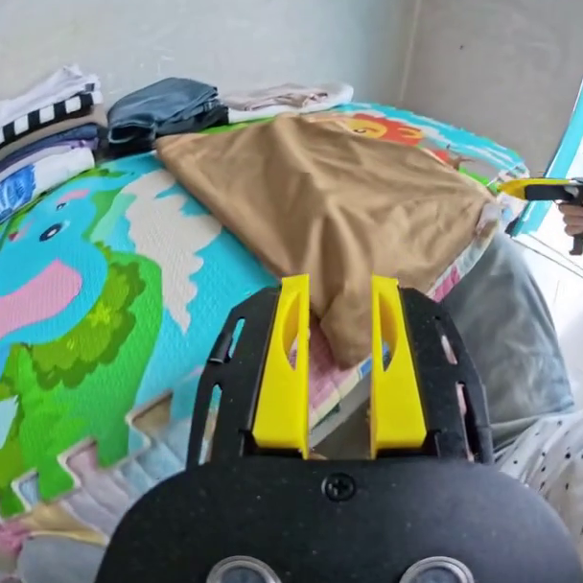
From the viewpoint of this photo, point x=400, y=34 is 48.0 in away.
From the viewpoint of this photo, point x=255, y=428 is 2.7 in away.
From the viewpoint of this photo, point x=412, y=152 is 18.5 in away.
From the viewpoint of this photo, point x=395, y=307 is 3.8 in away.
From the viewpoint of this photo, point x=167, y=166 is 20.8 in away.
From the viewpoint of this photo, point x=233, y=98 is 35.1 in away.
